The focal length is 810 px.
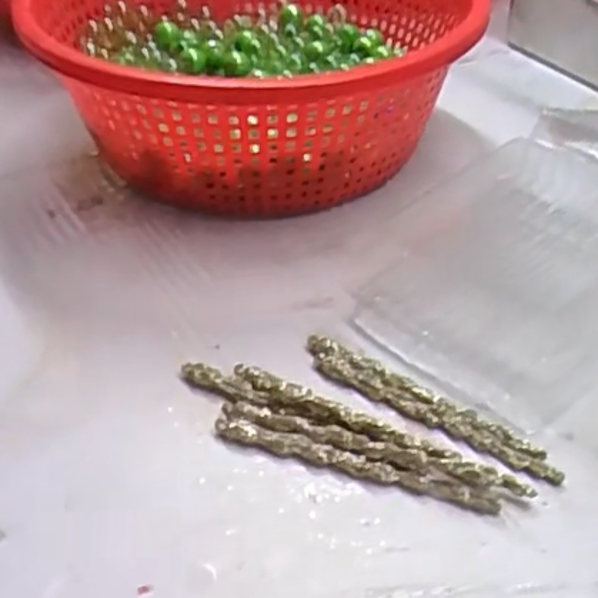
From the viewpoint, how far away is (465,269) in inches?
21.17

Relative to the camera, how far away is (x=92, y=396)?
0.48 meters

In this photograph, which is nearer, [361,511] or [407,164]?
[361,511]

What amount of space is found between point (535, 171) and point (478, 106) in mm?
242

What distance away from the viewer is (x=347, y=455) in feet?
1.42

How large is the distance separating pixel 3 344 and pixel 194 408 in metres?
0.14

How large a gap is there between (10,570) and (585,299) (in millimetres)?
348

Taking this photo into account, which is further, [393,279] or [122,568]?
[393,279]

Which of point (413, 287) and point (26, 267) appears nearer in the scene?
point (413, 287)

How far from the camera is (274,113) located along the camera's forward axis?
523 mm

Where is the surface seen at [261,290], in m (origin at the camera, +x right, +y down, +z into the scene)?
(-0.025, -0.006, 0.558)

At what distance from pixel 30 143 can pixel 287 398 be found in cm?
41.2

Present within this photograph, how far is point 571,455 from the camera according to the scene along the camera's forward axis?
0.44 meters

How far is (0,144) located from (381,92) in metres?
0.37

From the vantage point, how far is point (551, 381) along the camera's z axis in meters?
0.47

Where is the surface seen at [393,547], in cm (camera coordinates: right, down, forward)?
(4.6, 12.1, 40.0)

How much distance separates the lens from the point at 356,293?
0.54 meters

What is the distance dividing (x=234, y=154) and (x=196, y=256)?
81 mm

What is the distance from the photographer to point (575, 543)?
398 millimetres

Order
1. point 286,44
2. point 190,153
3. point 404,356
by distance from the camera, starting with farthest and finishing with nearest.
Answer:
1. point 286,44
2. point 190,153
3. point 404,356

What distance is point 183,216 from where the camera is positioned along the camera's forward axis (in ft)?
2.02

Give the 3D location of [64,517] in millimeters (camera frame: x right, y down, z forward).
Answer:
(-117, 109, 415)

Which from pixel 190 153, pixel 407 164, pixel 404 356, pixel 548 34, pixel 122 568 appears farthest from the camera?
pixel 548 34
